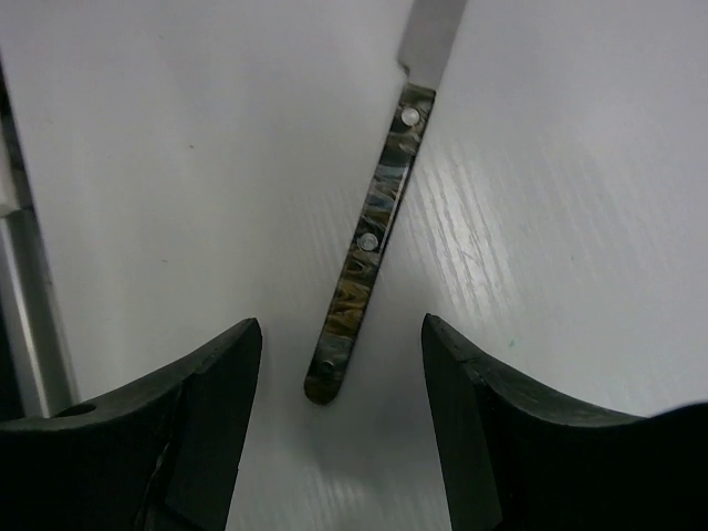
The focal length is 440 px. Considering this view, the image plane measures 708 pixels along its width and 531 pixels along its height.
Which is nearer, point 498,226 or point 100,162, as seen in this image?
point 498,226

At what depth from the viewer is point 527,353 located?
0.468ft

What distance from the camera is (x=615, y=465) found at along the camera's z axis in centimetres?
4.4

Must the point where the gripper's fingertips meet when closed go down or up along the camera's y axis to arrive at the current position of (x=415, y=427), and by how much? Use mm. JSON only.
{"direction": "down", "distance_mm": 34}

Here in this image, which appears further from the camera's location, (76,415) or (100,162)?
(100,162)

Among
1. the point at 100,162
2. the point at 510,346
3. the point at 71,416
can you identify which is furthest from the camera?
the point at 100,162

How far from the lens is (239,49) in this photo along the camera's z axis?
0.164 m

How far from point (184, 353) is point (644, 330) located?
157 mm

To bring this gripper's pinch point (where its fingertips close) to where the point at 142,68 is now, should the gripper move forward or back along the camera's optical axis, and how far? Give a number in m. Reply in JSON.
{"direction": "forward", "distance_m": 0.020}

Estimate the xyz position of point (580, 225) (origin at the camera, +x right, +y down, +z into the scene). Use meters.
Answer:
(0.074, -0.014, 0.143)

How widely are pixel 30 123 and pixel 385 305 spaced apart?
0.523ft

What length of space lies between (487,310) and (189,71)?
141mm

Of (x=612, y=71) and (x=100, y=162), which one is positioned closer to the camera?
(x=612, y=71)

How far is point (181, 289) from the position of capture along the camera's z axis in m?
0.160

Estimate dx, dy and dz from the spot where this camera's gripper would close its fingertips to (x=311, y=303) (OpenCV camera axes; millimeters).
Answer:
(-10, -7, 4)

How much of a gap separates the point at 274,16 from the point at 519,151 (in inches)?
4.06

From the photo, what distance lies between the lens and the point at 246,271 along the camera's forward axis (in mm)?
157

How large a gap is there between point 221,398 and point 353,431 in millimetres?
59

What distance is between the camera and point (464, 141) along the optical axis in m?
0.150

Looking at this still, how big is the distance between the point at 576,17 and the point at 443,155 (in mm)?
66

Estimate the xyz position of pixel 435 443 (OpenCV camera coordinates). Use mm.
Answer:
(26, 58, 145)

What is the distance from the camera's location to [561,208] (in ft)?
0.474

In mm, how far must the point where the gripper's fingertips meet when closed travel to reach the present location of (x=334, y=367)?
14

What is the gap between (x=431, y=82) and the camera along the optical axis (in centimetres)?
15.2

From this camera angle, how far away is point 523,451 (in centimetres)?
5.9

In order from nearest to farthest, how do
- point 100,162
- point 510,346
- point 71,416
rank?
point 71,416
point 510,346
point 100,162

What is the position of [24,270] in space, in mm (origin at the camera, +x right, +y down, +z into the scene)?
(-129, 1, 168)
